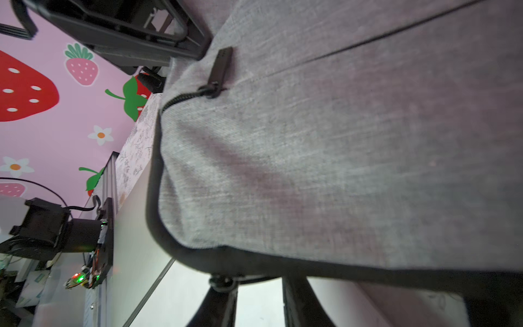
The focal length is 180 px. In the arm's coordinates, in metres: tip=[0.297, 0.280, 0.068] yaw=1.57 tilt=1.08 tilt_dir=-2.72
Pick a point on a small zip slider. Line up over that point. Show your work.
Small zip slider: at (223, 283)
Where the gripper would land: (259, 265)
Gap right in the picture ~ 0.006 m, after correcting for the viewing angle (in raw pixels, the point is left of the landing spot)
Gap up in the picture ~ -0.005 m
Picture right, in the arm's axes = (cos(yaw), sin(yaw)) = (cos(1.57), sin(1.57)) = (0.001, 1.000)
Picture up, in the arm's axes = (-sin(yaw), cos(yaw)) = (-1.000, 0.001)
Move = gap right * picture right + gap up * picture up = 0.006 * (0.001, 1.000) + (-0.005) * (-1.000, 0.001) = (0.005, 0.006) m
Goal = tip + move = (0.297, 0.280) + (0.005, 0.006) = (0.302, 0.286) m
Length of the move = sqrt(0.005**2 + 0.006**2) = 0.008 m
Already lined up (within 0.02 m)? 0.008 < 0.02, so yes
